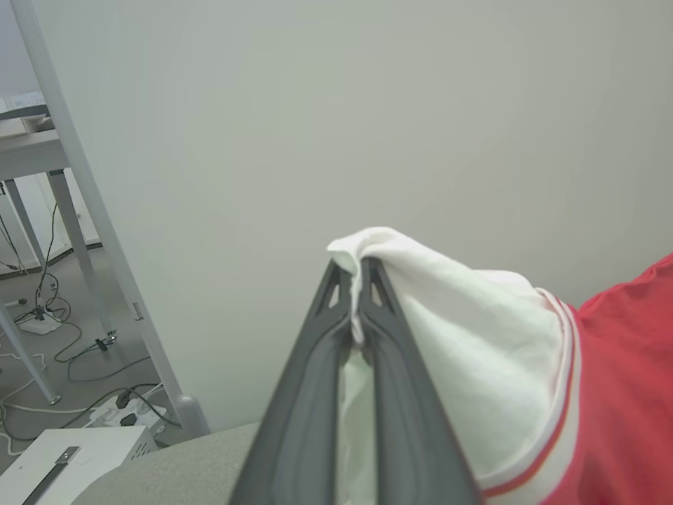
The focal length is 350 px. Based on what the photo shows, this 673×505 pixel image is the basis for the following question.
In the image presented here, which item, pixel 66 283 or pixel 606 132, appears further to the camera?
pixel 66 283

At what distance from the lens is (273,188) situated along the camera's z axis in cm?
53.4

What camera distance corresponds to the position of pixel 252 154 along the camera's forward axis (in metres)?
0.514

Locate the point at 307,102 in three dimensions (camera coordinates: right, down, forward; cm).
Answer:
(-4.2, -21.9, 49.1)

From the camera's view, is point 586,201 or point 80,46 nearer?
point 80,46

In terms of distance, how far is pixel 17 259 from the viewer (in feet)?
7.270

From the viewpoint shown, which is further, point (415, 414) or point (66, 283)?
point (66, 283)

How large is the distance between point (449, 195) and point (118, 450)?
0.807 m

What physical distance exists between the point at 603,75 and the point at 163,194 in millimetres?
708

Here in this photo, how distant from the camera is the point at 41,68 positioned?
45.4 cm

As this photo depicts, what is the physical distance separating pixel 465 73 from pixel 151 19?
44.3cm

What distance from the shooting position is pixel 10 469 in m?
0.667

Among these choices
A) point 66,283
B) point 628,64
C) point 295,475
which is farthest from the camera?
point 66,283

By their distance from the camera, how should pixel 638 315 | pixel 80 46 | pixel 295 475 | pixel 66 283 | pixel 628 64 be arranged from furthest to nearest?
1. pixel 66 283
2. pixel 628 64
3. pixel 80 46
4. pixel 638 315
5. pixel 295 475

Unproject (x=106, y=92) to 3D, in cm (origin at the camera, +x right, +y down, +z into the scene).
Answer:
(-32.4, -22.7, 47.0)

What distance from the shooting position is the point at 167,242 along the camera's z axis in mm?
557

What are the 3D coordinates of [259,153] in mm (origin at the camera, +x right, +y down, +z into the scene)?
(-115, -151, 514)

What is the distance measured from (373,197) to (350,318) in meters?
0.482

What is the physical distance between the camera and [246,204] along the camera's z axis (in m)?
0.541

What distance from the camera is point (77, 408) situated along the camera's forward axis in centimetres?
108.3

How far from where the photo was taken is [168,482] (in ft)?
1.267

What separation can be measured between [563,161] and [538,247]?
0.151m

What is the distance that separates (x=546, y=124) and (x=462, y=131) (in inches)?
5.44
